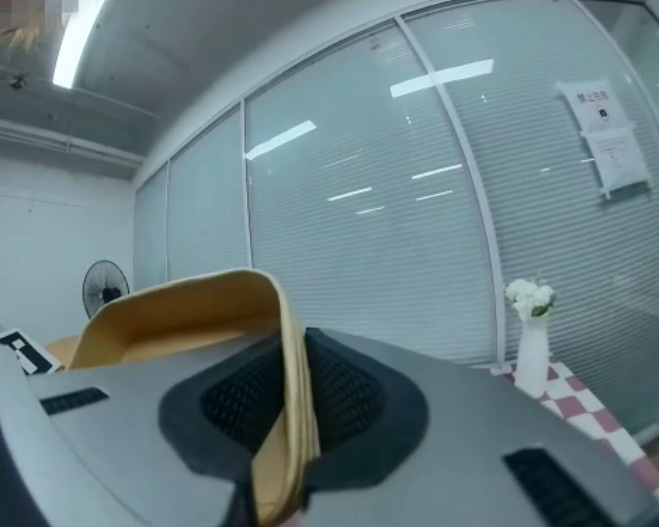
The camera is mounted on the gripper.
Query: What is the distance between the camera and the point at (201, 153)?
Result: Around 1286 millimetres
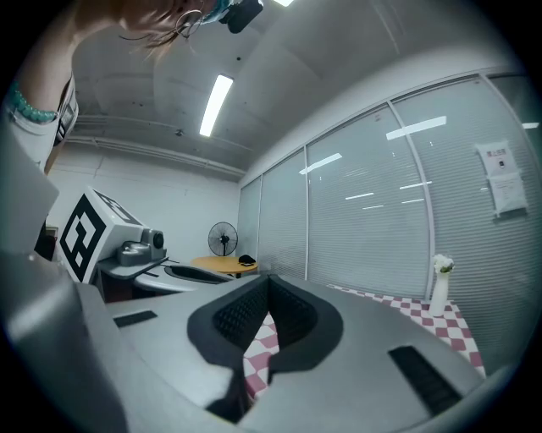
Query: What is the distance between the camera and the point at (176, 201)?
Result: Around 2488 millimetres
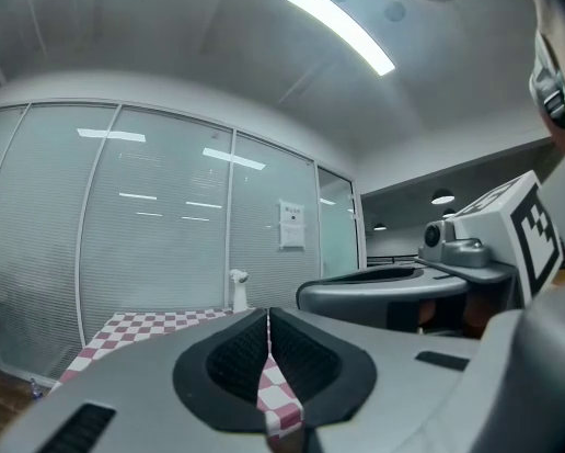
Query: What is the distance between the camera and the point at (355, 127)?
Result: Around 2669 millimetres
